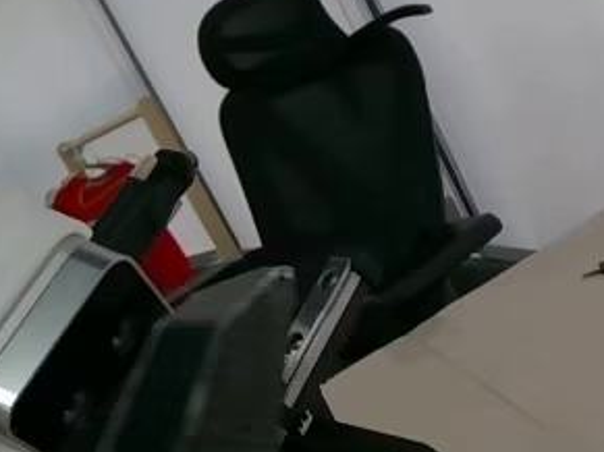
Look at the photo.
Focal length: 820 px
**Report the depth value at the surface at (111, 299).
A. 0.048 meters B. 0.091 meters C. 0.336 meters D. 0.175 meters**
D

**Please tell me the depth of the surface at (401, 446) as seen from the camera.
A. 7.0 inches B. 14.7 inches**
A

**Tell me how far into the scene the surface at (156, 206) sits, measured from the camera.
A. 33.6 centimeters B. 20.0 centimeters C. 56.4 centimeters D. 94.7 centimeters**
B

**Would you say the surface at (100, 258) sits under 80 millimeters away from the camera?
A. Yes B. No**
B

